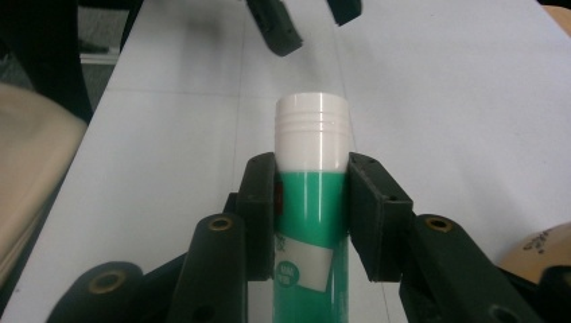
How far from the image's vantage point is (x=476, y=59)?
30.7cm

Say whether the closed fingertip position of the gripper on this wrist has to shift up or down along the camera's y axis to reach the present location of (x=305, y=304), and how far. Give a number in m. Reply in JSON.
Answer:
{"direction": "down", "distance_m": 0.037}

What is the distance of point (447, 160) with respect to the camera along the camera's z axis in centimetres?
22.9

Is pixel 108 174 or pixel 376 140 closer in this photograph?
pixel 108 174

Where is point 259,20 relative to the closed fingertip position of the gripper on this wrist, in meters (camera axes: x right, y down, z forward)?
(-0.025, -0.096, 0.073)

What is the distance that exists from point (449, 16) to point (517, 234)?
272 millimetres

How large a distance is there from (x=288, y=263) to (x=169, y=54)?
0.787 ft

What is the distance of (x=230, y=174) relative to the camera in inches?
8.03

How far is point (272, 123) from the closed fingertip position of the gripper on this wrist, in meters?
0.13

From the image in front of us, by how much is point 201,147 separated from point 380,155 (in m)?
0.14

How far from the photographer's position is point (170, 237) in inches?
6.96

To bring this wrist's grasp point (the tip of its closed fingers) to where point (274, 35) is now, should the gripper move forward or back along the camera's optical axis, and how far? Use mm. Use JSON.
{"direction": "forward", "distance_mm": 71}

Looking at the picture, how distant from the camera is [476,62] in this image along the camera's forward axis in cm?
30.5

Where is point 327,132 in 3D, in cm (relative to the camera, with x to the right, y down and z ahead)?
(1.4, -0.9, 9.7)

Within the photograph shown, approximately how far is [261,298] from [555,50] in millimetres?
415

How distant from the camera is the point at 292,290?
0.09 meters

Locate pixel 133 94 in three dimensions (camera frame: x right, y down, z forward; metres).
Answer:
(-0.121, -0.053, 0.234)

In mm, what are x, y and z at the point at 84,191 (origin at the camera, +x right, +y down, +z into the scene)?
(-129, 20, 186)

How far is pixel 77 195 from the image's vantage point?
7.26 inches

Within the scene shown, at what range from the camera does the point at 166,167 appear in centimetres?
20.2

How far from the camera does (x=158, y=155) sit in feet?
0.68

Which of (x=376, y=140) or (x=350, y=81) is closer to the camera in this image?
(x=376, y=140)

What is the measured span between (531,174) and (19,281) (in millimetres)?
350

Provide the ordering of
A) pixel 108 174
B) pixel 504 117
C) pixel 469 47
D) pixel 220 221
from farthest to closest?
pixel 469 47, pixel 504 117, pixel 108 174, pixel 220 221

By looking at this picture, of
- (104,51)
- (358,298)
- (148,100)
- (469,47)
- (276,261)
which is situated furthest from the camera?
(104,51)

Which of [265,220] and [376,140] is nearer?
[265,220]

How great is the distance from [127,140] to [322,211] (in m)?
0.18
